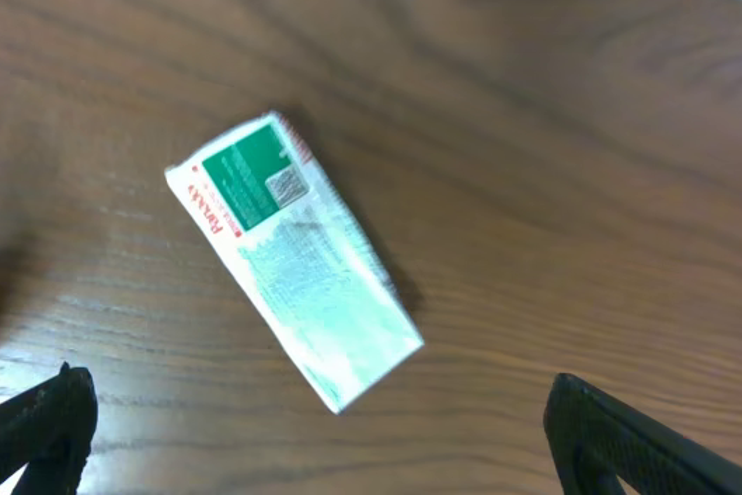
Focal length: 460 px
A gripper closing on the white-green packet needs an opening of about 58 mm.
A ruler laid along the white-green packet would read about 122 mm.
